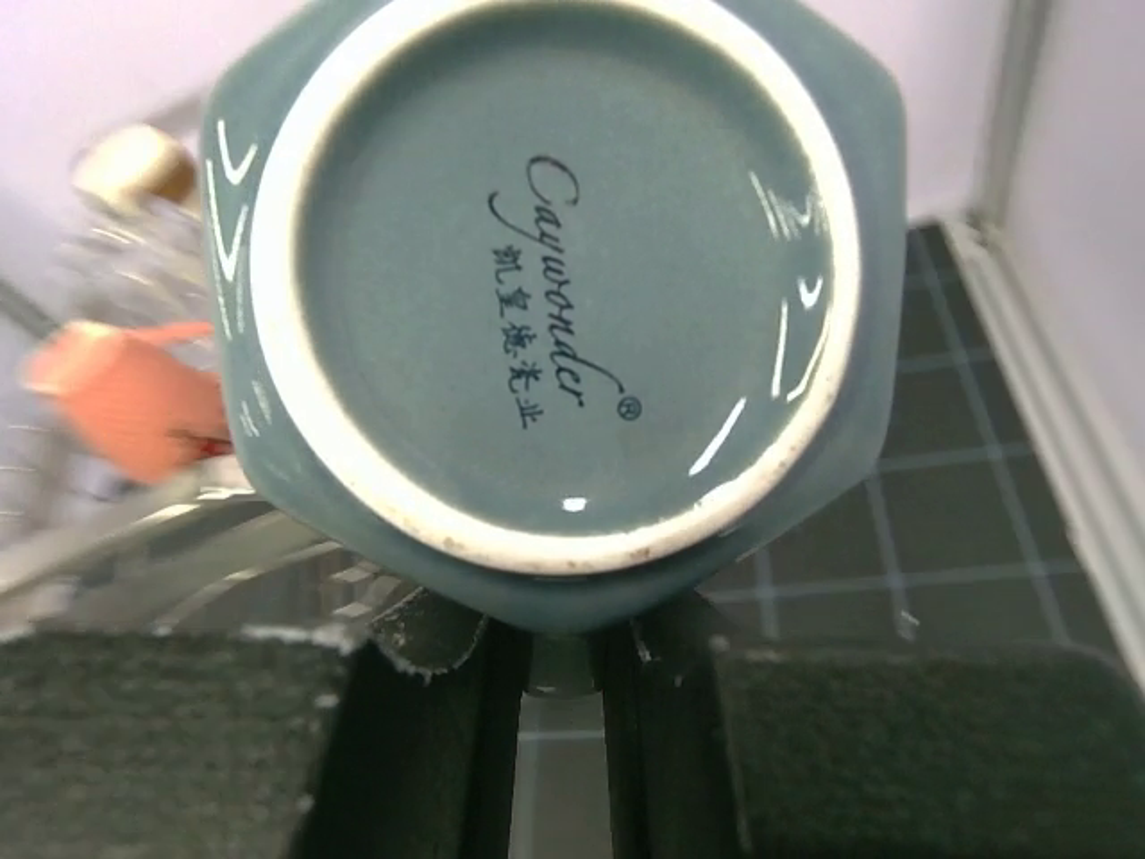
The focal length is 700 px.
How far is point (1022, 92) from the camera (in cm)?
65.3
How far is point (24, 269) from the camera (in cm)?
88.8
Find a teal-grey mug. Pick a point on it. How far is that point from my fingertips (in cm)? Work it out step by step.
Where the fingertips would meet: pixel (562, 513), depth ≈ 14.9 cm
Teal-grey mug: pixel (559, 260), depth ≈ 8.2 cm
Ahead = object depth − fingertip depth = 8.2 − 14.9 = -6.7 cm
Right of the fingertips ≈ 0.1 cm
Down from the fingertips ≈ -3.8 cm
Distance = √(ahead² + right² + down²) = √((-6.7)² + 0.1² + (-3.8)²) = 7.7 cm
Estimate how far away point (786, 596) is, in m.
0.597
